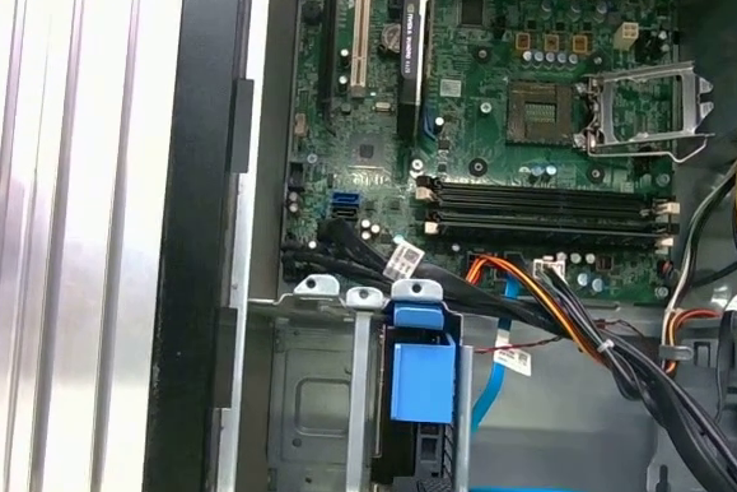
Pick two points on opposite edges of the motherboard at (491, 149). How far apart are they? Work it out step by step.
Real size ≈ 23.4 cm
Endpoints: (290, 149), (662, 149)
Size in the image = 662 - 290 = 372 px
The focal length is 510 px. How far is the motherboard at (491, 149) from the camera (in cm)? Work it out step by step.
Depth = focal length · real size / size in the image = 510 · 23.4 / 372 = 32.1 cm
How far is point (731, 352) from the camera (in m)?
0.256
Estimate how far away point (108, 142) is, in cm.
33.9
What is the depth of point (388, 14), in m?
0.323
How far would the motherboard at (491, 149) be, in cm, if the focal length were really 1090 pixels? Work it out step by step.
Depth = focal length · real size / size in the image = 1090 · 23.4 / 372 = 68.6 cm
